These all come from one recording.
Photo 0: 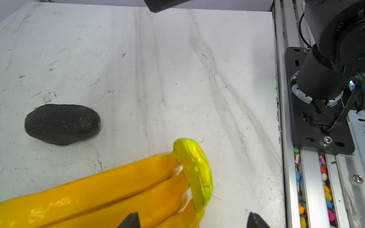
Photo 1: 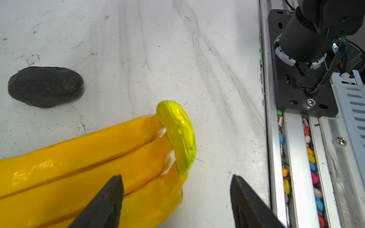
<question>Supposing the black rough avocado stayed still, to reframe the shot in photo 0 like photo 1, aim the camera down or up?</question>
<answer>down</answer>
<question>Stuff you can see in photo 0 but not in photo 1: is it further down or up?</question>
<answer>up</answer>
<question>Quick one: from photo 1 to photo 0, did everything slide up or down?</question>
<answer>down</answer>
